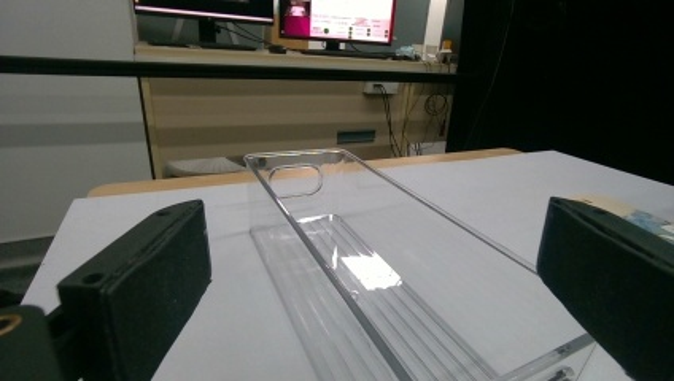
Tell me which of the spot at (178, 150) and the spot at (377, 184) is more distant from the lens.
spot at (178, 150)
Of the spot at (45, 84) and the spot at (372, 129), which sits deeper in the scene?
spot at (372, 129)
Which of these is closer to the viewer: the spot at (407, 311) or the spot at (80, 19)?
spot at (407, 311)
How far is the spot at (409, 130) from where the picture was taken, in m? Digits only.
1.836
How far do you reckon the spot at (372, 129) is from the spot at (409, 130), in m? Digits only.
0.227
